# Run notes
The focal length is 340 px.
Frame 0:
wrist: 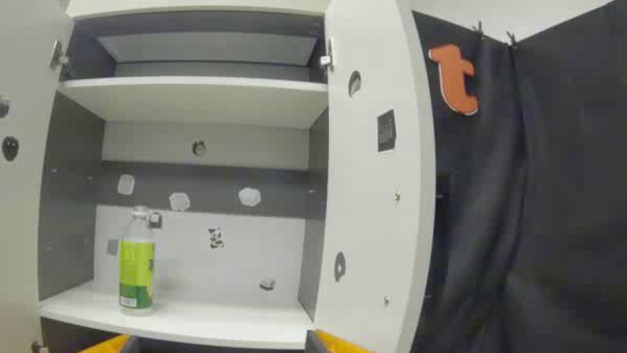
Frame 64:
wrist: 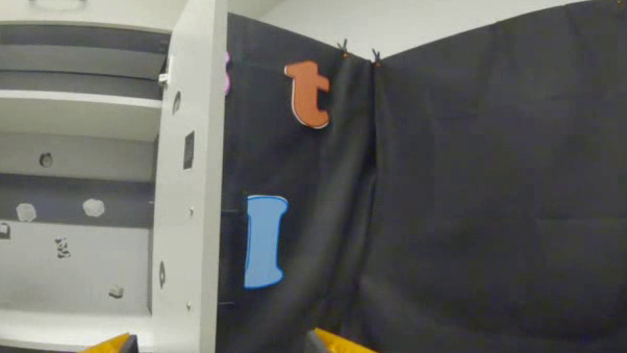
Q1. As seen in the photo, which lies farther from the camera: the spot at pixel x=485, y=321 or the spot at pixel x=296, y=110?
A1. the spot at pixel x=296, y=110

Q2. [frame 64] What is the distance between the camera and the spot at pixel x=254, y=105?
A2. 99.5 centimeters

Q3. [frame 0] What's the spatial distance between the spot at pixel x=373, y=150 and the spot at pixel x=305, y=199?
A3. 46.1 centimeters

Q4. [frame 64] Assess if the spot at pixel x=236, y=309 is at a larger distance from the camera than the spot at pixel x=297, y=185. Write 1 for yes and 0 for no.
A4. 0

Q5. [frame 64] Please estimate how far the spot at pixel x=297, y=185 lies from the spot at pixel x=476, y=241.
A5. 60.4 centimeters

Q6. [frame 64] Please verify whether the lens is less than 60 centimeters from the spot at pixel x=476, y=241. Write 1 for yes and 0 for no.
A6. 0

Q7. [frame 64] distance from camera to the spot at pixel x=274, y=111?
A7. 103.7 centimeters

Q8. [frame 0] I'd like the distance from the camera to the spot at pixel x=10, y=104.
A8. 29.2 centimeters

